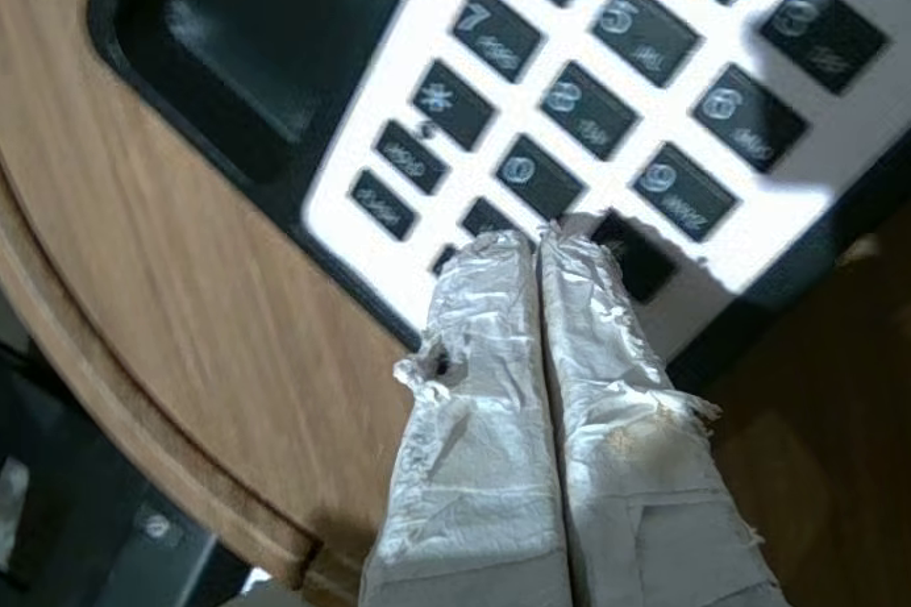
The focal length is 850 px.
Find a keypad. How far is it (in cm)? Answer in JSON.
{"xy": [645, 34], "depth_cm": 12.3}
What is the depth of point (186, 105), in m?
0.184
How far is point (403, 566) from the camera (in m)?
0.075
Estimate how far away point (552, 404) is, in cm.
9.4
